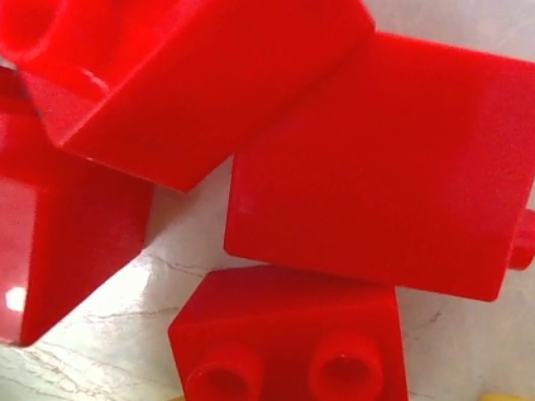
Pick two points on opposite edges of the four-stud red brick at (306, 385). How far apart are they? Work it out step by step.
Physical size ≈ 3.0 cm
Edges: (186, 399), (404, 375)
Size in pixels = √((404 - 186)² + (399 - 375)²) = 219 px
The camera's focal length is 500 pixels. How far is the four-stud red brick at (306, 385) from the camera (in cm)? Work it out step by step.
Distance from the camera = focal length · physical size / size in pixels = 500 · 3.0 / 219 = 6.8 cm
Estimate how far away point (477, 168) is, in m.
0.063
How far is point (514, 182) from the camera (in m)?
0.063
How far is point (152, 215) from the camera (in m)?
0.082
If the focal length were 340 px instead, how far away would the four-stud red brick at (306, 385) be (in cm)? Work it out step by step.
Distance from the camera = focal length · physical size / size in pixels = 340 · 3.0 / 219 = 4.7 cm
